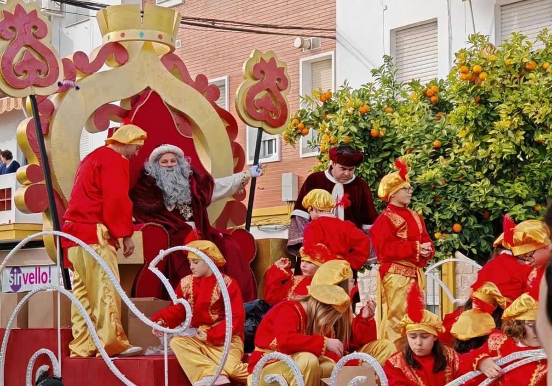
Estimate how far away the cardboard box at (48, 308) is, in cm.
607.8
